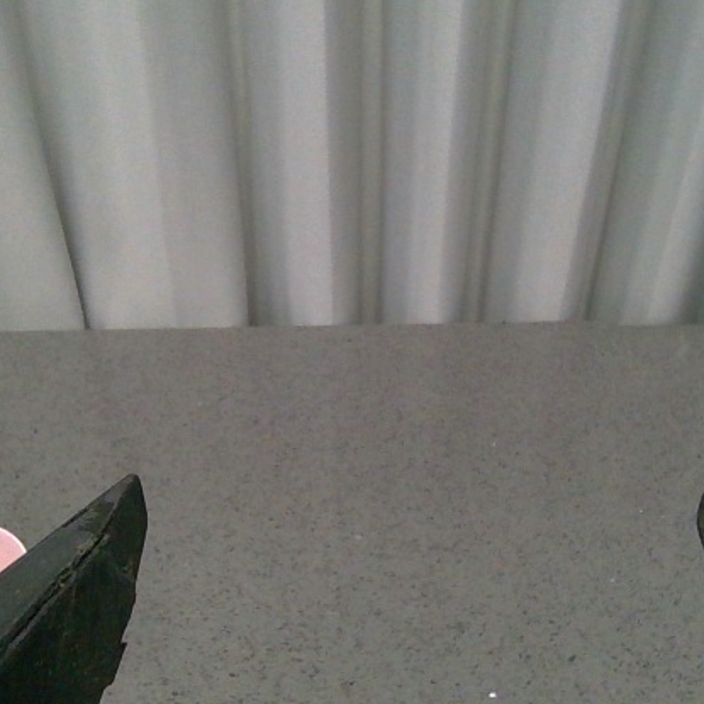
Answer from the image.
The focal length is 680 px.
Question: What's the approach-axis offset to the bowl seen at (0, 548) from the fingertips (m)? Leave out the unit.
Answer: 0.215

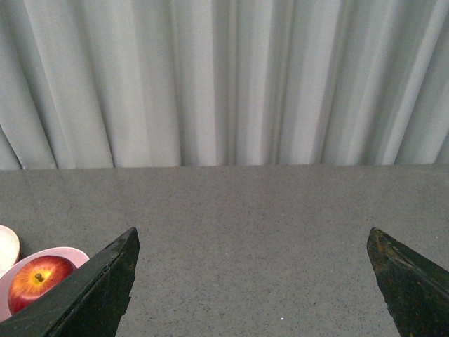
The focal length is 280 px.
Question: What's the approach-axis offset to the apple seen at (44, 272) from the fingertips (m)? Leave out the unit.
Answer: 0.145

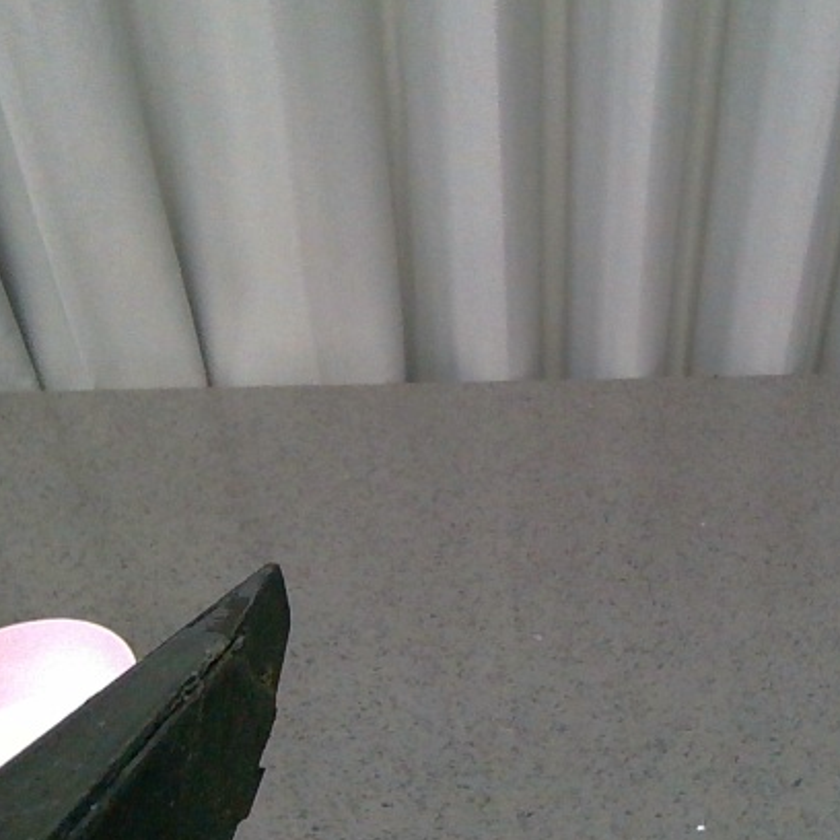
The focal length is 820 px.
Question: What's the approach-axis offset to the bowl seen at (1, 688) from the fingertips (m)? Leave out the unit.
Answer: 0.206

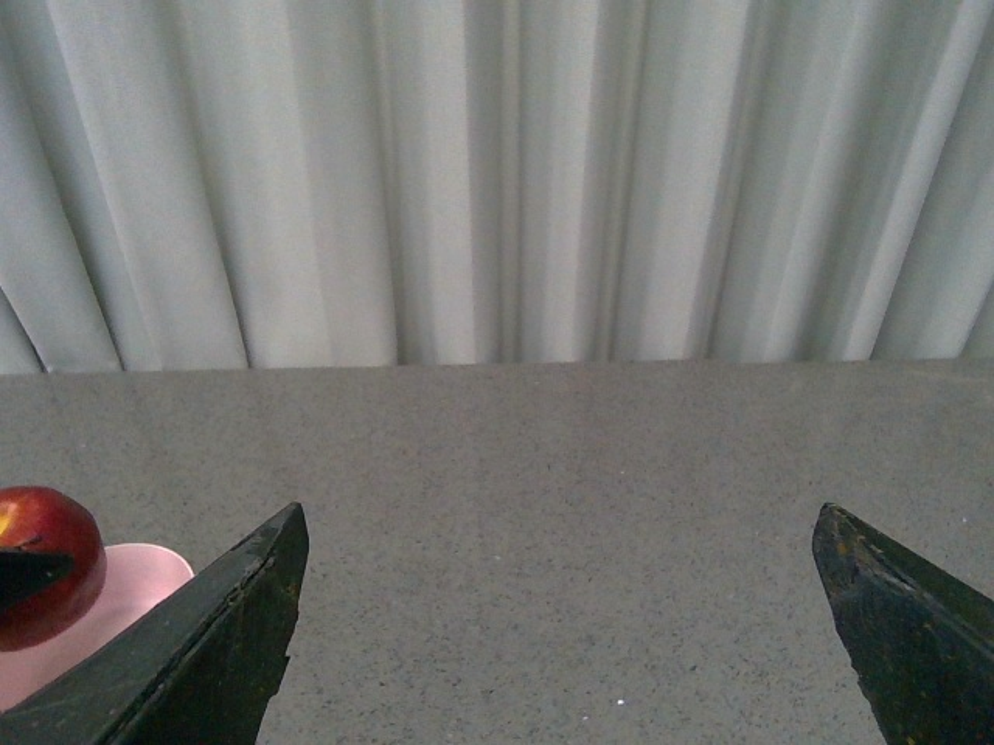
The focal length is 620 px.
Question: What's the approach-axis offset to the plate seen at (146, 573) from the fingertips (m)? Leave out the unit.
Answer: 0.216

